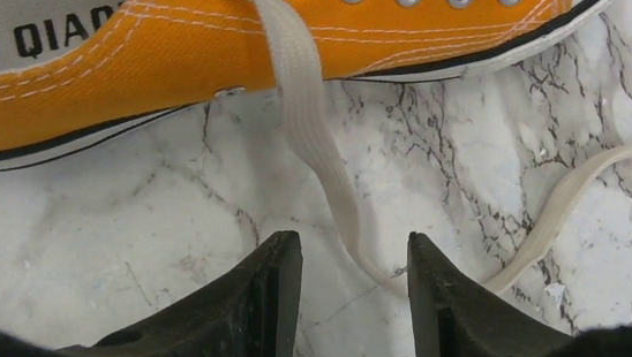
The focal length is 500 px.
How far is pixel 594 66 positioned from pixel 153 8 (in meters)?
0.169

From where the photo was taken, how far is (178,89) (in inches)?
5.02

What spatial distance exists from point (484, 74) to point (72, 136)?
14.2 cm

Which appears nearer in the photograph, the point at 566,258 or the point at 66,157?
the point at 66,157

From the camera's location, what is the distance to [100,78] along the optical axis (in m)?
0.117

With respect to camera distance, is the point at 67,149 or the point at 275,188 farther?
the point at 275,188

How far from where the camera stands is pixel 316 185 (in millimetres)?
182

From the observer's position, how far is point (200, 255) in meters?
0.177

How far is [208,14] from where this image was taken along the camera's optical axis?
0.118 m

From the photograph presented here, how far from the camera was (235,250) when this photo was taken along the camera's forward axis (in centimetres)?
17.9

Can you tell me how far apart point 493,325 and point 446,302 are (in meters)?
0.013

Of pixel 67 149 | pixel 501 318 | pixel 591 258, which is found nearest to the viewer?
pixel 501 318

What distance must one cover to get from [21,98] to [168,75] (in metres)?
0.031

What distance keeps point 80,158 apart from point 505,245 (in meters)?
0.156

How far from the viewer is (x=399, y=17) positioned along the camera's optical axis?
0.449ft

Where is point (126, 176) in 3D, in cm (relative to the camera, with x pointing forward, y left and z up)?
(17.5, 6.3, 0.1)

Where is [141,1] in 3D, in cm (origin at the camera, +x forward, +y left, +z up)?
(11.5, 3.8, 3.9)

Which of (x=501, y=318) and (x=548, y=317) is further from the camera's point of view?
(x=548, y=317)

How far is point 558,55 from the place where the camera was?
0.192m

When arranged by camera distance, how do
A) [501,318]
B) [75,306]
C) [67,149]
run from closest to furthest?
[501,318], [67,149], [75,306]

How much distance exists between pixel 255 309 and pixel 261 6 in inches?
2.46

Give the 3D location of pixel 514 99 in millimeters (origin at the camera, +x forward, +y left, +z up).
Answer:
(190, -78, 31)

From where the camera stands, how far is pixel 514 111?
0.190m
